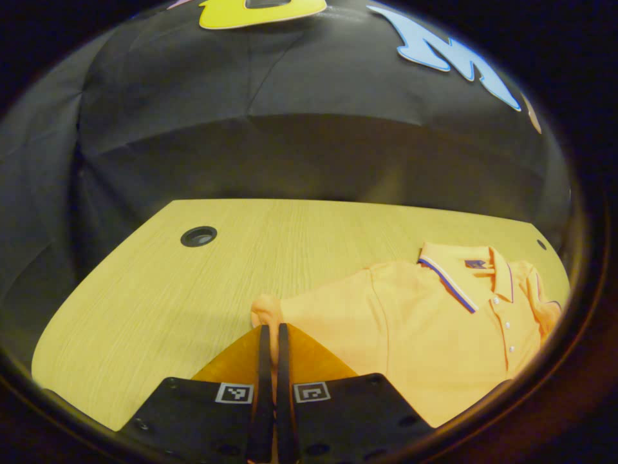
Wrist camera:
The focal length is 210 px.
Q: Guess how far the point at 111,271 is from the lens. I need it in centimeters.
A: 17.4cm
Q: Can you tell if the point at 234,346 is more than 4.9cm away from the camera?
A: Yes
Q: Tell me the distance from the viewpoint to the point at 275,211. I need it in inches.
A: 13.5in
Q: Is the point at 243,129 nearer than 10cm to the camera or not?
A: No
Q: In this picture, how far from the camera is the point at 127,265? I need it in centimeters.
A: 19.2cm
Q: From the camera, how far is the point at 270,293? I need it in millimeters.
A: 188mm
